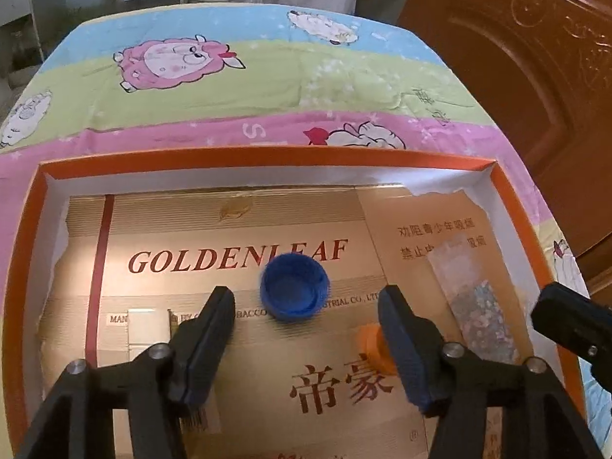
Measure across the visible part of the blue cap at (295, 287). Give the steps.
Physical size ≈ 3.0 cm
Opposite edges: (295, 253), (295, 321)
Apparent size = 321 − 253 = 68 px
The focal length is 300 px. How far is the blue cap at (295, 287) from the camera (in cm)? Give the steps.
Depth = focal length × physical size ÷ apparent size = 300 × 3.0 ÷ 68 = 13.2 cm
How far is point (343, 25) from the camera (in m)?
0.355
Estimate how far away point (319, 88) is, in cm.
24.4
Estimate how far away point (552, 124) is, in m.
0.407
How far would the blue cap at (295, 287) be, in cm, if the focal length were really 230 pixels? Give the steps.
Depth = focal length × physical size ÷ apparent size = 230 × 3.0 ÷ 68 = 10.1 cm
